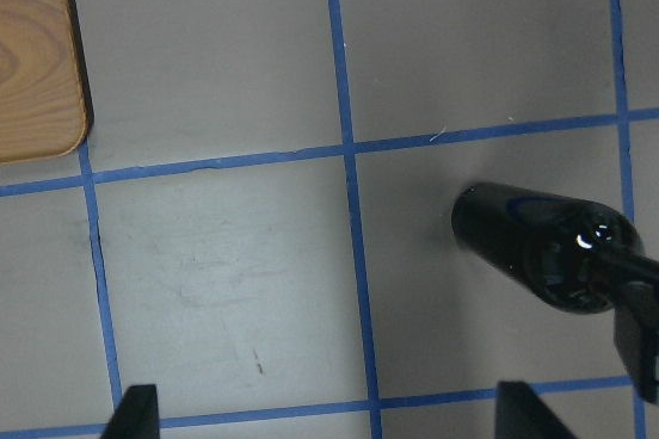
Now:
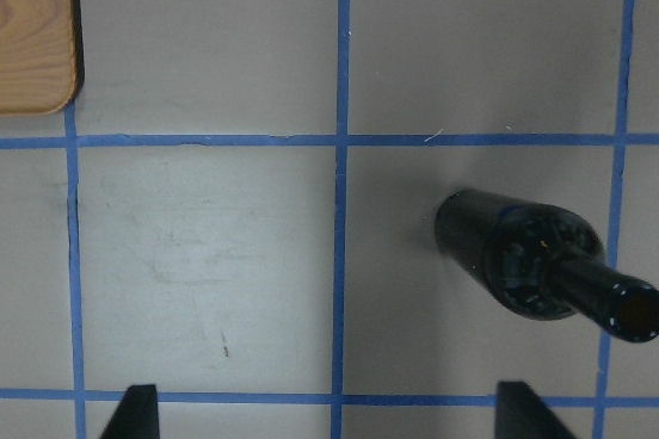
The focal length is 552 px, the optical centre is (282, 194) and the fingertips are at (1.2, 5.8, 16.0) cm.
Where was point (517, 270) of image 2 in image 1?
[556, 267]
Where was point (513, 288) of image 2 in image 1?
[554, 284]
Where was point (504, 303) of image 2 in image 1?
[544, 298]
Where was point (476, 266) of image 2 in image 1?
[514, 266]
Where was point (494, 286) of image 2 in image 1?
[535, 284]
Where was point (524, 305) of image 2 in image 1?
[566, 300]
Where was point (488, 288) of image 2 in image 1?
[527, 285]
